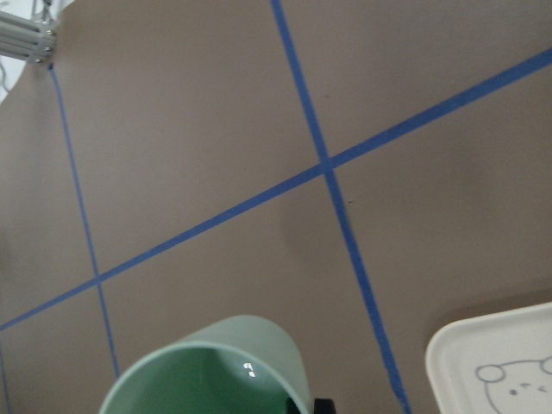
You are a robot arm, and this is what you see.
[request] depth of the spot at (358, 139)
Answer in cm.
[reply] 33.4 cm
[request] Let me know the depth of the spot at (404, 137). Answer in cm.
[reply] 31.2 cm
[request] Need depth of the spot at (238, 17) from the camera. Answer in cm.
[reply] 40.5 cm
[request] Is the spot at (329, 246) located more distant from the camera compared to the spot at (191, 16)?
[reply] no
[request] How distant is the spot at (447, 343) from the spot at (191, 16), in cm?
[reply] 41.1 cm
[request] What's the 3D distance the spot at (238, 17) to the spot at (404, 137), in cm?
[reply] 21.7 cm
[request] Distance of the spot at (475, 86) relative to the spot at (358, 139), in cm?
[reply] 9.4 cm
